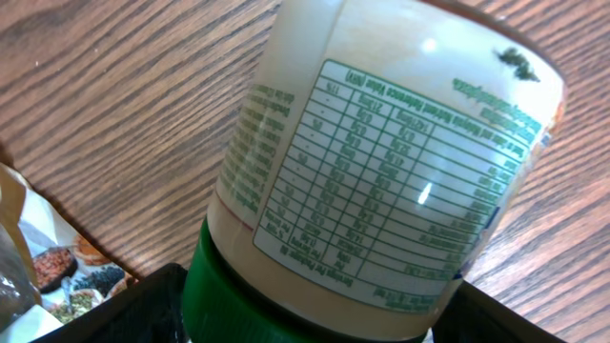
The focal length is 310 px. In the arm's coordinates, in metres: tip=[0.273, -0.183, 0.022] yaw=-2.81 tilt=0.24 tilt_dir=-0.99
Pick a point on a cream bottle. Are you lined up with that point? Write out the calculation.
Cream bottle: at (381, 181)
Where the gripper would land: (308, 239)
Gap right in the image ≈ 0.016 m
Gap up in the image ≈ 0.040 m
Image right, in the arm's axes = (cos(yaw), sin(yaw)) = (cos(-2.81), sin(-2.81)) = (-0.946, -0.326)
Image up, in the arm's axes = (-sin(yaw), cos(yaw)) = (0.326, -0.946)
Move = gap right · image right + gap up · image up = 0.016 · (-0.946, -0.326) + 0.040 · (0.326, -0.946) = (-0.002, -0.043) m
Target = tip + move = (0.273, -0.183) + (-0.002, -0.043) = (0.271, -0.226) m
Length of the move = √((-0.002)² + (-0.043)²) = 0.043 m
Lined up (within 0.02 m)? 0.043 ≥ 0.02, so no
